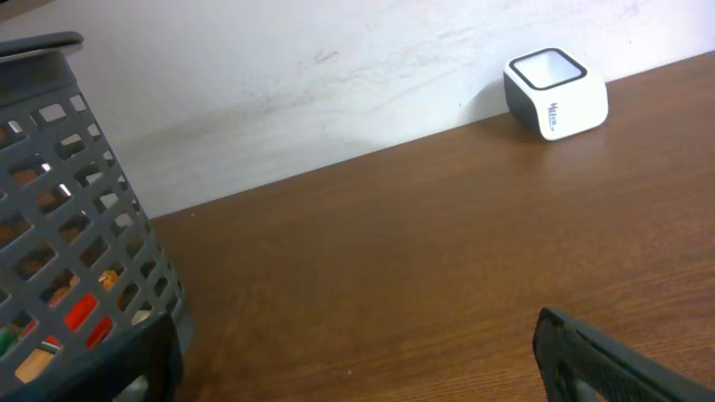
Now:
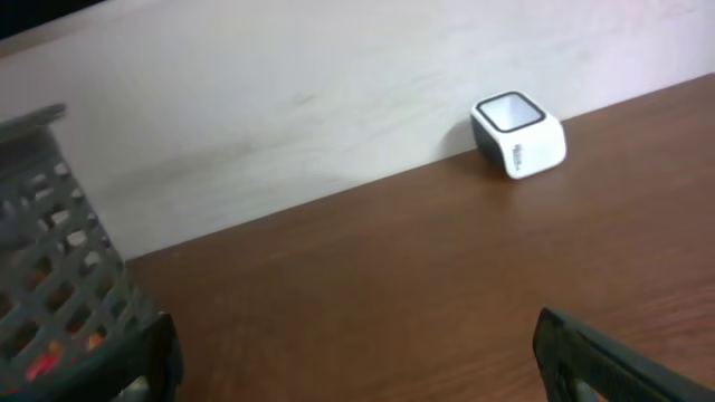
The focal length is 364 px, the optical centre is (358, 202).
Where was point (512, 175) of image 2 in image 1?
[546, 137]
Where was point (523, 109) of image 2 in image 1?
[562, 66]
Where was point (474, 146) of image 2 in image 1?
[506, 109]
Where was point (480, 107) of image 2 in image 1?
[514, 65]
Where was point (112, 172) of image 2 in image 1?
[133, 131]
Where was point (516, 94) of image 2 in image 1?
[555, 50]
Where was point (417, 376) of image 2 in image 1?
[434, 335]
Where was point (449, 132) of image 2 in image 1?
[480, 93]
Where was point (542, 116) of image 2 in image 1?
[583, 73]
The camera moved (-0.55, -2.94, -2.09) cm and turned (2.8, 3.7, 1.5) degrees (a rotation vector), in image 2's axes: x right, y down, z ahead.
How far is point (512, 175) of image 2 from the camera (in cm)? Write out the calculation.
Match in image 1: (546, 137)
Lens distortion: small
Corrected for the turn = (546, 137) rotated by (-2.8, -3.7, -1.5) degrees = (514, 152)
Shift in y = 152 − 175 = -23 px
Pixels from centre = 152 − 202 = -50 px
Depth = (focal length × move down − pixels from centre × move ahead) / shift = (364 × (-2.94) − (-50) × (-2.09)) / (-23) = (-1070.16 − 104.5) / (-23) = -1174.66 / (-23) = 51.1 cm
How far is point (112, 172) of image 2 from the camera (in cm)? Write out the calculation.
Match in image 1: (133, 131)
Lens distortion: small
Corrected for the turn = (133, 131) rotated by (-2.8, -3.7, -1.5) degrees = (99, 153)
Shift in y = 153 − 172 = -19 px
Pixels from centre = 153 − 202 = -49 px
Depth = (focal length × move down − pixels from centre × move ahead) / shift = (364 × (-2.94) − (-49) × (-2.09)) / (-19) = (-1070.16 − 102.41) / (-19) = -1172.57 / (-19) = 61.7 cm
